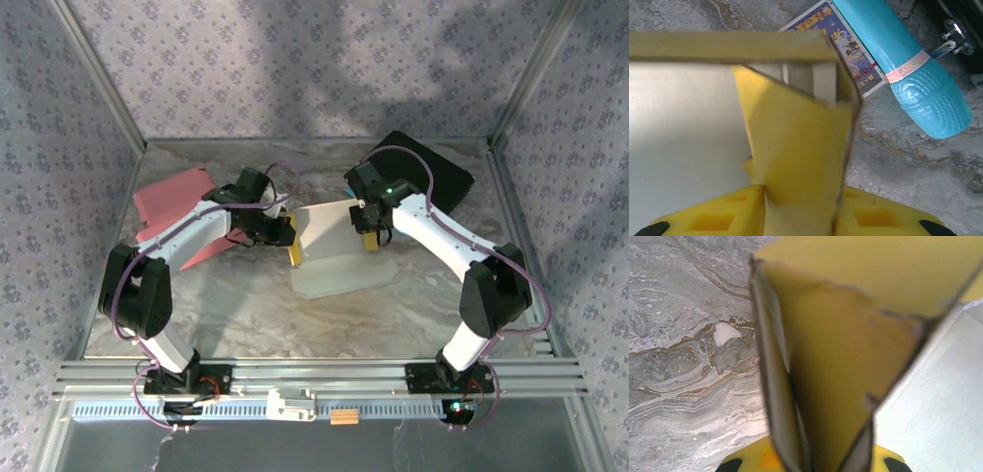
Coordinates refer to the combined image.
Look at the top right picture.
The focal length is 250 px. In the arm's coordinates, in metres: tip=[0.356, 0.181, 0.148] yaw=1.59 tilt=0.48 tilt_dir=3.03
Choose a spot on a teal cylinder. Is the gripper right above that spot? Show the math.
Teal cylinder: at (886, 44)
Where the gripper would land: (794, 195)
Gap right in the picture ≈ 0.082 m
Gap up in the picture ≈ 0.082 m
Picture right, in the arm's axes = (cos(yaw), sin(yaw)) = (cos(1.59), sin(1.59)) = (-0.019, 1.000)
Picture up, in the arm's axes = (-sin(yaw), cos(yaw)) = (-1.000, -0.019)
Move = gap right × picture right + gap up × picture up = 0.082 × (-0.019, 1.000) + 0.082 × (-1.000, -0.019) = (-0.084, 0.080) m
Target = tip + move = (0.356, 0.181) + (-0.084, 0.080) = (0.272, 0.261) m
Length of the move = √((-0.084)² + 0.080²) = 0.116 m
Lined up (within 0.02 m)? 0.116 ≥ 0.02, so no
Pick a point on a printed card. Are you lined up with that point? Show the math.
Printed card: at (839, 37)
Where the gripper would land: (794, 195)
Gap right in the picture ≈ 0.047 m
Gap up in the picture ≈ 0.091 m
Picture right, in the arm's axes = (cos(yaw), sin(yaw)) = (cos(1.59), sin(1.59)) = (-0.019, 1.000)
Picture up, in the arm's axes = (-sin(yaw), cos(yaw)) = (-1.000, -0.019)
Move = gap right × picture right + gap up × picture up = 0.047 × (-0.019, 1.000) + 0.091 × (-1.000, -0.019) = (-0.092, 0.045) m
Target = tip + move = (0.356, 0.181) + (-0.092, 0.045) = (0.264, 0.226) m
Length of the move = √((-0.092)² + 0.045²) = 0.102 m
Lined up (within 0.02 m)? 0.102 ≥ 0.02, so no
